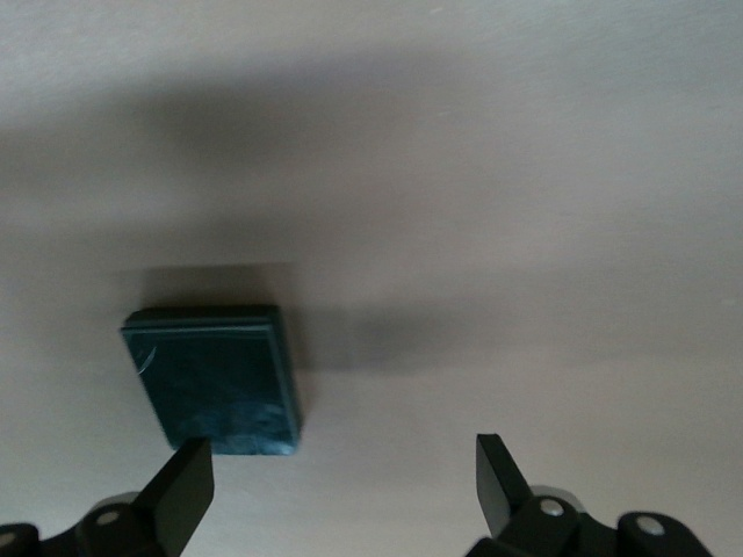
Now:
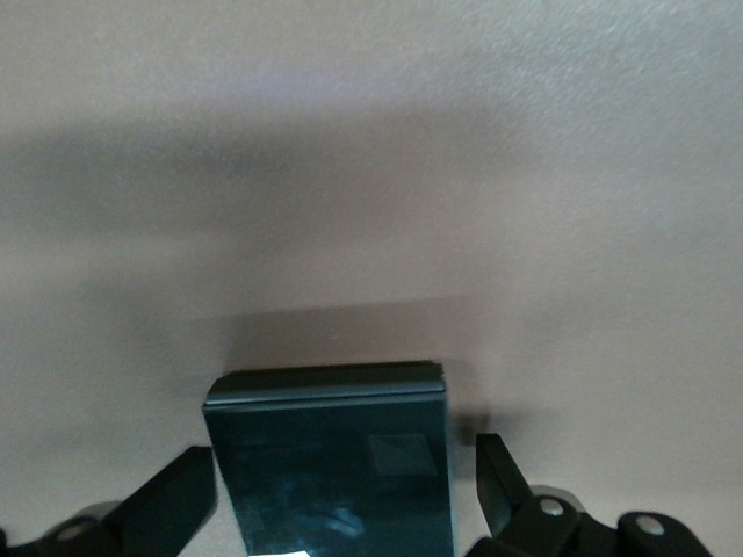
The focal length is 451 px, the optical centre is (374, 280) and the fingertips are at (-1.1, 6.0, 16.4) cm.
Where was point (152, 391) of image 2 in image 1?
[68, 322]
